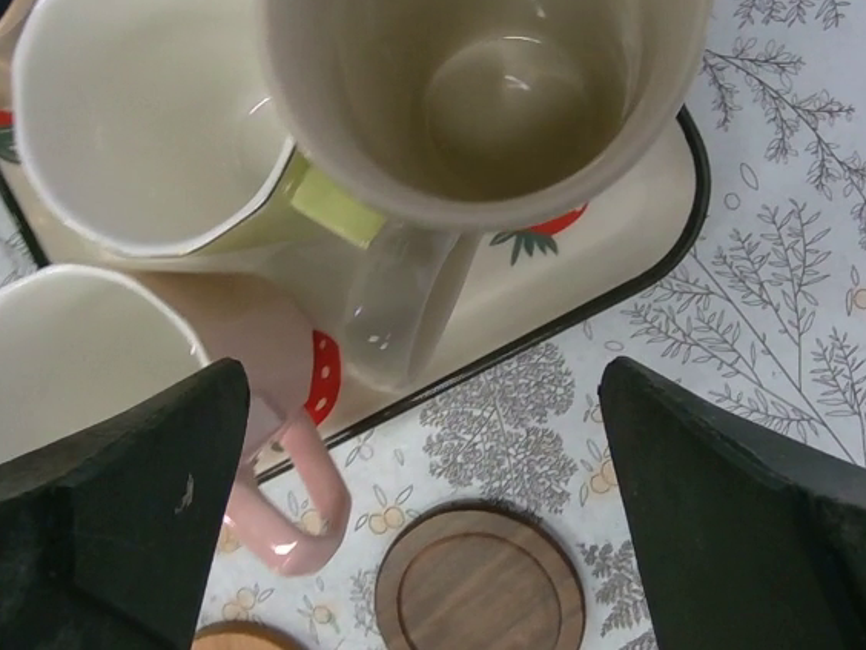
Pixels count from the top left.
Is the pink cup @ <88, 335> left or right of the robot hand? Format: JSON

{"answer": "left"}

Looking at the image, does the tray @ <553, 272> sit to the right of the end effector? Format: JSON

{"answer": true}

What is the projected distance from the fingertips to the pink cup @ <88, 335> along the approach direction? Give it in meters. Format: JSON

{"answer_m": 0.039}

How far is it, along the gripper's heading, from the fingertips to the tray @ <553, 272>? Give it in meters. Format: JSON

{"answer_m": 0.095}

